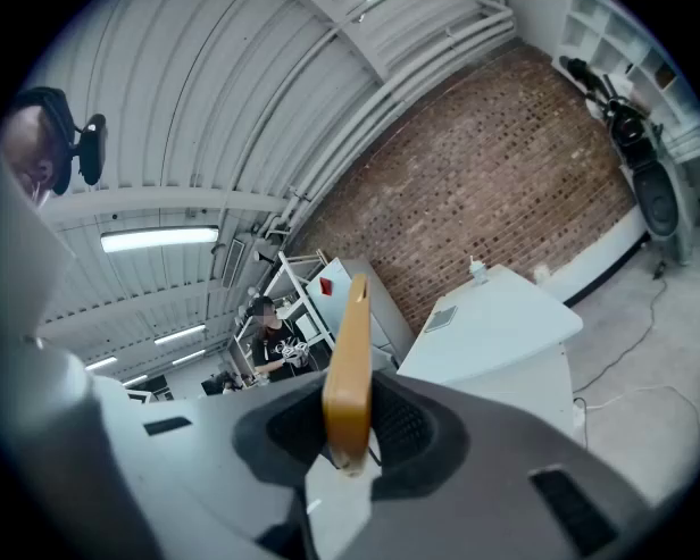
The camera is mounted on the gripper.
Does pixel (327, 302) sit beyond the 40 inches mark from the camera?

Yes.

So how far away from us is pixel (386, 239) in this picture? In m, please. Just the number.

1.827

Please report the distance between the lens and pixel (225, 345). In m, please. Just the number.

4.744

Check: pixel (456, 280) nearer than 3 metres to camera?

Yes.

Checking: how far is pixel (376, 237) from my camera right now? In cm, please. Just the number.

189.2

